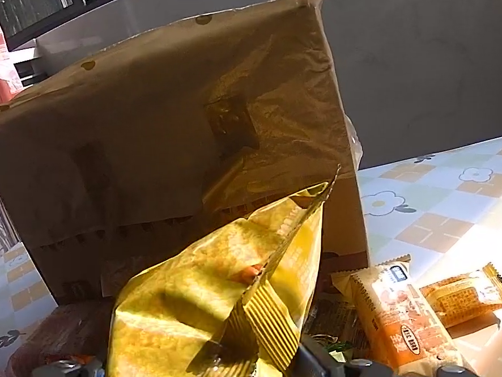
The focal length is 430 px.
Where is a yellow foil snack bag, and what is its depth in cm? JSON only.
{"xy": [205, 332], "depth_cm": 11.7}
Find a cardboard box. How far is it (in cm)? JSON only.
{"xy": [192, 122], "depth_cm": 27.2}
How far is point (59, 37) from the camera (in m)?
1.45
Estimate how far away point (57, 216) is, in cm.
34.0
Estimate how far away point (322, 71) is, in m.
0.24
